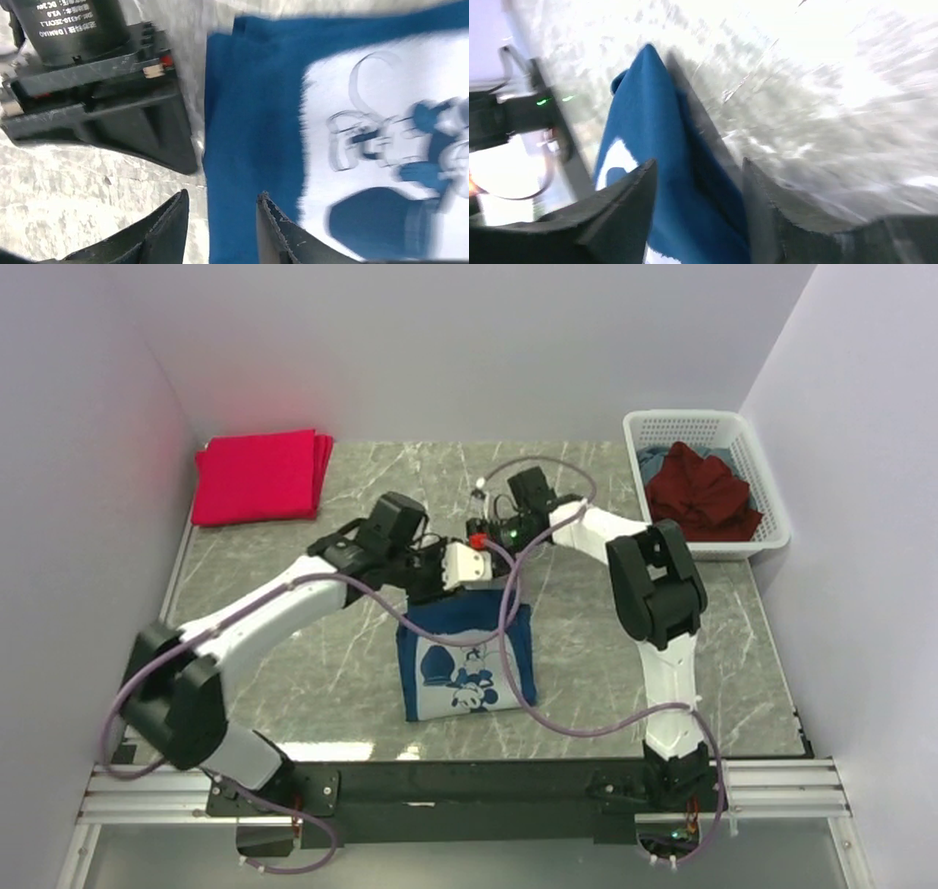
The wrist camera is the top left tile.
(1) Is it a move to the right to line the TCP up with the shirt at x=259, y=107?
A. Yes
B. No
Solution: A.
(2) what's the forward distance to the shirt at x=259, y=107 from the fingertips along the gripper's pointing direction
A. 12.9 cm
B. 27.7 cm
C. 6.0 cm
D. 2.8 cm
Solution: A.
